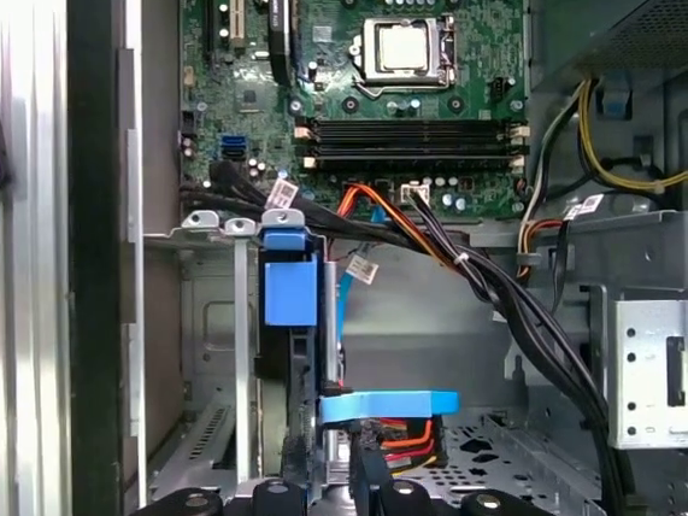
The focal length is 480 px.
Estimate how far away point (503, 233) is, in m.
0.343
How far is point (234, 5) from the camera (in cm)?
32.2
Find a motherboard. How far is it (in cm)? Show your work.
Pixel: (324, 81)
Edges: (182, 95), (524, 95)
Span in pixels = 524 - 182 = 342 px
Real span ≈ 24.3 cm
Depth = focal length × real span / span in pixels = 480 × 24.3 / 342 = 34.1 cm
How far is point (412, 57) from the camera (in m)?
0.331
